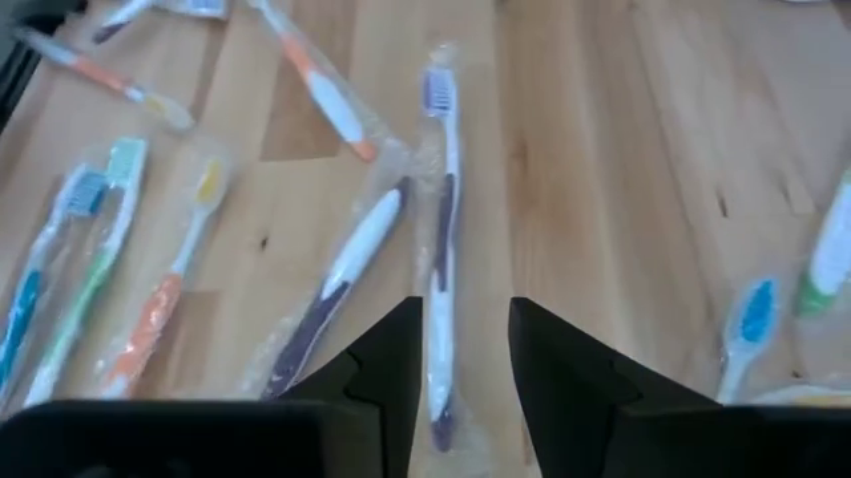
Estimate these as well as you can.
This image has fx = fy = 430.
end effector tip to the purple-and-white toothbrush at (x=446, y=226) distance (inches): 4
